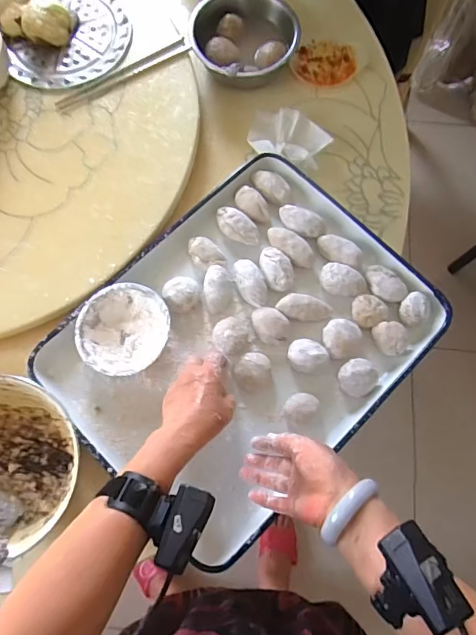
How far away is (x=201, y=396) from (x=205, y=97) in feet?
1.631

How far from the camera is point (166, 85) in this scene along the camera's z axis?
0.698 meters

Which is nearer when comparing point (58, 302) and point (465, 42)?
point (58, 302)

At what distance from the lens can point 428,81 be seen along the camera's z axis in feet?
5.227

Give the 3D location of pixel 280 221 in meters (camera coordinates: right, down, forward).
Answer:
(0.061, -0.138, 0.662)

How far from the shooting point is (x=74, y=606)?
13.52 inches

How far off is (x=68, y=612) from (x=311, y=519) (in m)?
0.215

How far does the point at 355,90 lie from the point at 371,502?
0.627 meters

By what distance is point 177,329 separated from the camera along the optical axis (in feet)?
2.056

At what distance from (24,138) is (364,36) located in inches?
22.51

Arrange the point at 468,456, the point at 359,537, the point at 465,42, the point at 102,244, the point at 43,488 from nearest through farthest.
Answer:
1. the point at 359,537
2. the point at 43,488
3. the point at 102,244
4. the point at 468,456
5. the point at 465,42

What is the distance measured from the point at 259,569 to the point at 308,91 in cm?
110.0

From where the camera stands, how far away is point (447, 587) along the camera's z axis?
1.087ft

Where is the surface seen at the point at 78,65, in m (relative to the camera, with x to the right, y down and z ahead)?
(-0.246, -0.388, 0.710)

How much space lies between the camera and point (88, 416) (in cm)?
59.5

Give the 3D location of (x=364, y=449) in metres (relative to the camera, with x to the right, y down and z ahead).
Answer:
(0.395, 0.412, 1.435)

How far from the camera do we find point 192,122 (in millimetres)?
679

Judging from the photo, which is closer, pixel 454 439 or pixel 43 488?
pixel 43 488

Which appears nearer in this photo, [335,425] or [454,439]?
[335,425]

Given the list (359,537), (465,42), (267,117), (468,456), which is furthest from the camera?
(465,42)

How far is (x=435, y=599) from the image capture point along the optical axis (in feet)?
1.061

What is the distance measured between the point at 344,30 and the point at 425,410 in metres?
1.004

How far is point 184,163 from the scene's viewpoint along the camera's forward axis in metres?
0.661
